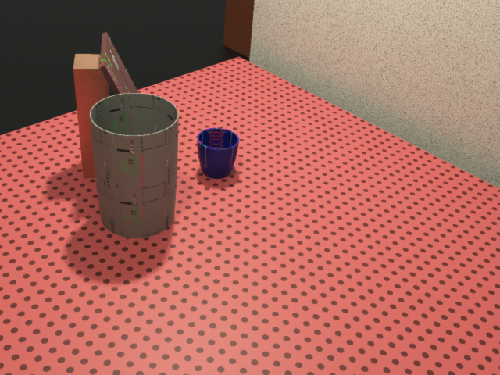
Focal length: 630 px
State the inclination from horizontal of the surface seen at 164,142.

About 90 deg.

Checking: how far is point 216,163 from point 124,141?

About 9.2 inches.

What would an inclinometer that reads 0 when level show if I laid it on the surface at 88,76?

About 90 deg.

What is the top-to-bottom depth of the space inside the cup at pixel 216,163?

About 2.4 inches.

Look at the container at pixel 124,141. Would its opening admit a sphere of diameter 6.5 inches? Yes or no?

No.

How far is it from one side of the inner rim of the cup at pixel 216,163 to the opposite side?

About 2.4 inches.

